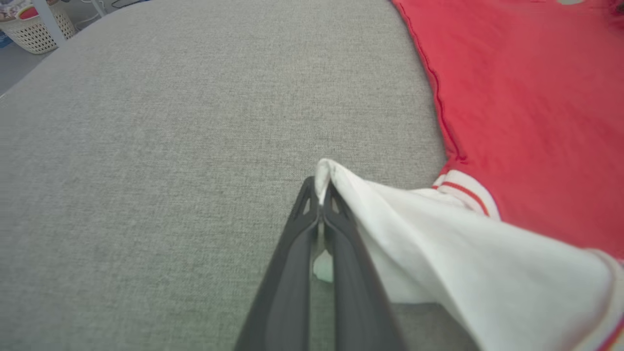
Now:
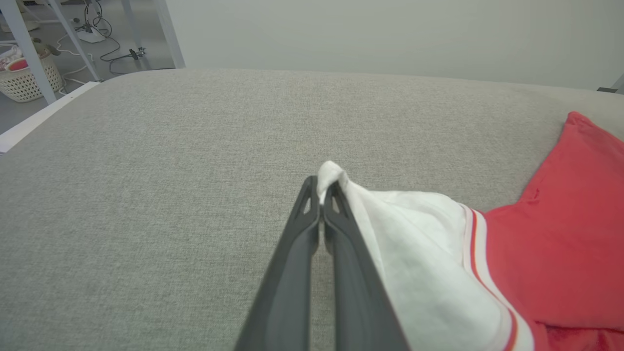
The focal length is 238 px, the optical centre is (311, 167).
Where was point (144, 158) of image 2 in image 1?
[158, 91]
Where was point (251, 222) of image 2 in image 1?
[303, 171]
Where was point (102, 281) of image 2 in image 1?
[114, 244]
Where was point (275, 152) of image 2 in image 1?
[326, 83]
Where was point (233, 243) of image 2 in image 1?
[282, 199]
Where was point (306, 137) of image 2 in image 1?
[365, 64]
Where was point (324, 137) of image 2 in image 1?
[389, 65]
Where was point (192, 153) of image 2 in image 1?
[218, 85]
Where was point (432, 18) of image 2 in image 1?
out of view
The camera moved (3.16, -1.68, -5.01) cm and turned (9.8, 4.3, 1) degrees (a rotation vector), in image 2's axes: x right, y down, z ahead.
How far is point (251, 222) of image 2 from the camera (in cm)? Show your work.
Match in image 1: (303, 171)
Lens distortion: small
Corrected for the turn = (303, 171) rotated by (-9.8, -4.3, -1) degrees = (285, 213)
Shift in x = 285 - 251 = 34 px
Pixels from centre = 285 - 311 = -26 px
Depth = (focal length * move right - pixels from centre * move ahead) / shift = (238 * 3.16 - (-26) * (-5.01)) / 34 = (752.08 - 130.26) / 34 = 621.82 / 34 = 18.3 cm
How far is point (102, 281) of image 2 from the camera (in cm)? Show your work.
Match in image 1: (114, 244)
Lens distortion: too large to triangulate
Depth: about 14.9 cm
